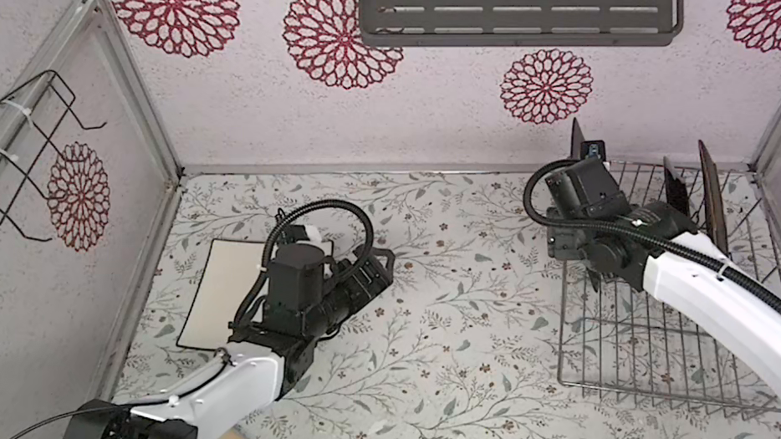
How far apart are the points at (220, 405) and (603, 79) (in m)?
0.876
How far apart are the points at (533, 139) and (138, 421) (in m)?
0.933
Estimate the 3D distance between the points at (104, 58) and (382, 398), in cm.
72.2
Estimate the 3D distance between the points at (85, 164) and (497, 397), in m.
0.746
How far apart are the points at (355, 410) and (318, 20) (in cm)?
62.9
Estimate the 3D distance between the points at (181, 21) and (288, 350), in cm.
65.6
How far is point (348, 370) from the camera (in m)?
0.967
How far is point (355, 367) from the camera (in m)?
0.967
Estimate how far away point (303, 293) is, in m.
0.708
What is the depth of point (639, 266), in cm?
59.0
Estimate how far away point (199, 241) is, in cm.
112.8
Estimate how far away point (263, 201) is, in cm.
118.8
